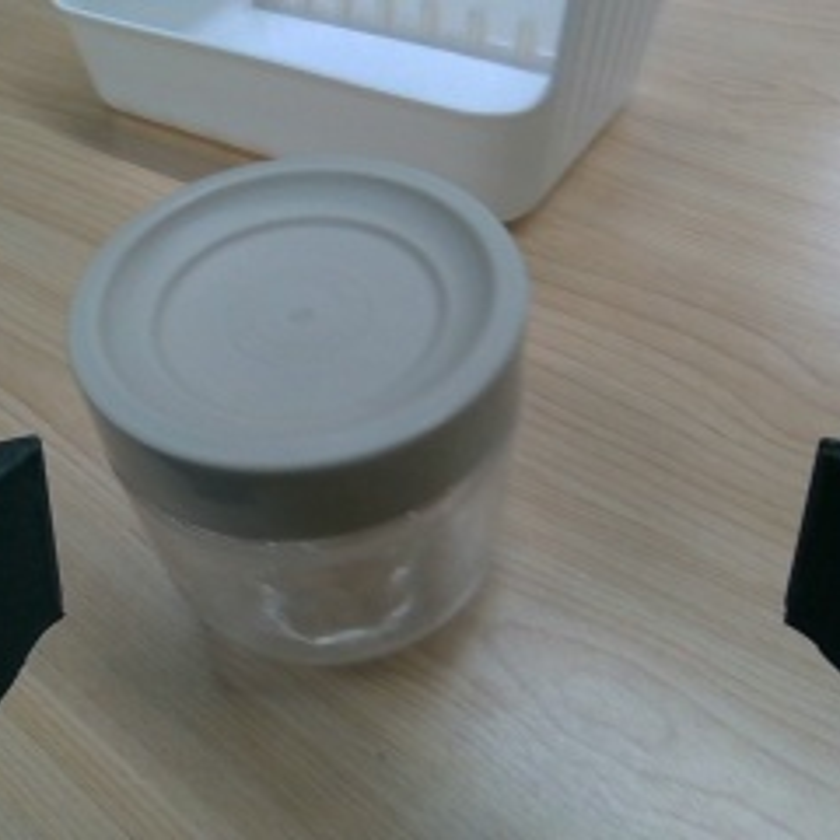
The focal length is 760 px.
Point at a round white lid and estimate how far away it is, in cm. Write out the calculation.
Position in the image: (299, 313)
Endpoints: (71, 348), (519, 348)
Apparent span = 519 − 71 = 448 px
True span ≈ 7.2 cm
Depth = focal length × true span / apparent span = 760 × 7.2 / 448 = 12.2 cm
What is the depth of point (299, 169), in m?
0.152
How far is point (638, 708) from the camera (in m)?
0.164
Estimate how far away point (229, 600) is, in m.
0.148
